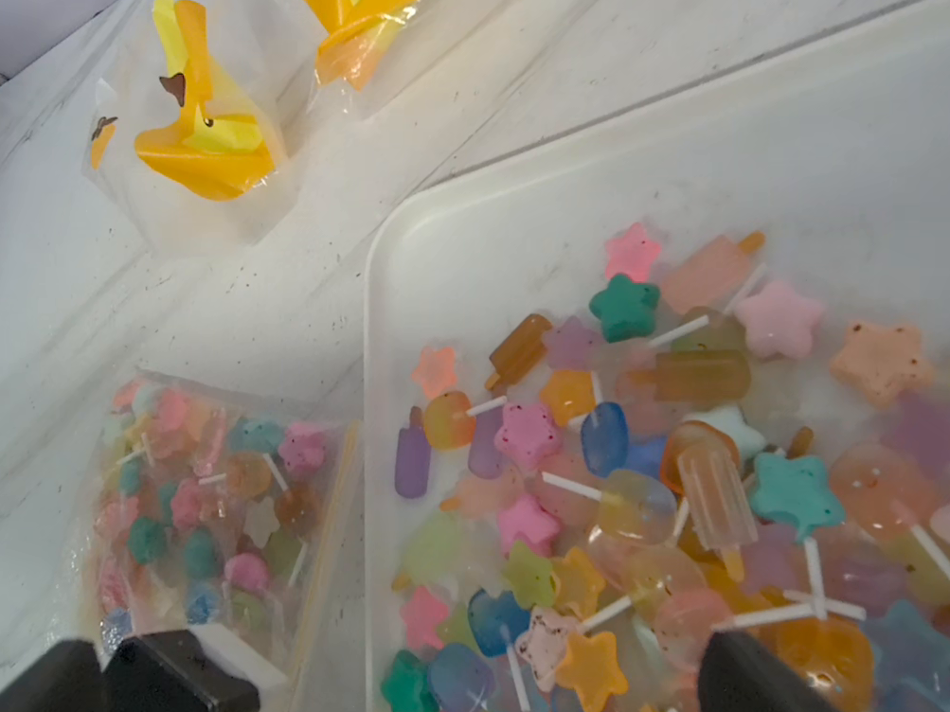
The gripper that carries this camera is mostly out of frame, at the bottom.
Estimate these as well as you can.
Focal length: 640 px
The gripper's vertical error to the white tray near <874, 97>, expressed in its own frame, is 5.3 cm up.
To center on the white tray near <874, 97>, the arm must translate right.
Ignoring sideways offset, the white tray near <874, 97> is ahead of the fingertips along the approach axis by 14.8 cm.
